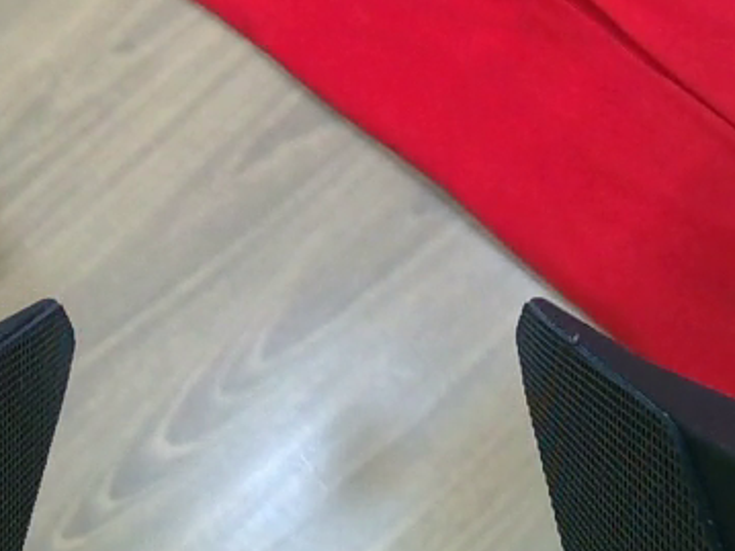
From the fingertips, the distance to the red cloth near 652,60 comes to 11.3 inches.
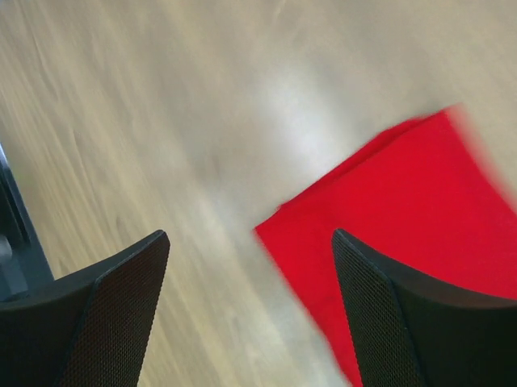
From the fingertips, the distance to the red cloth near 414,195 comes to 7.6 inches.
